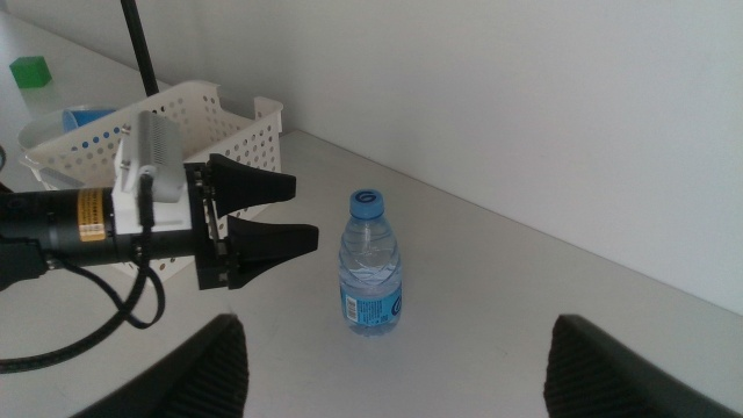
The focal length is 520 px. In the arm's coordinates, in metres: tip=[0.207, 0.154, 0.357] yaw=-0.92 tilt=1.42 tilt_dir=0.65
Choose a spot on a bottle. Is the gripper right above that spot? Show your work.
Bottle: pixel (372, 269)
Going straight down, the gripper lands: below the image
Error right in the image ≈ -0.012 m
Error up in the image ≈ 0.323 m
Image right, in the arm's axes = (cos(yaw), sin(yaw)) = (cos(-0.92), sin(-0.92)) = (0.606, -0.796)
Image up, in the arm's axes = (-sin(yaw), cos(yaw)) = (0.796, 0.606)
Move = error right × image right + error up × image up = -0.012 × (0.606, -0.796) + 0.323 × (0.796, 0.606) = (0.250, 0.205) m
Goal = tip + move = (0.207, 0.154) + (0.250, 0.205) = (0.457, 0.359) m
Length of the move = √(0.250² + 0.205²) = 0.323 m
Lined up (within 0.02 m)? 0.323 ≥ 0.02, so no
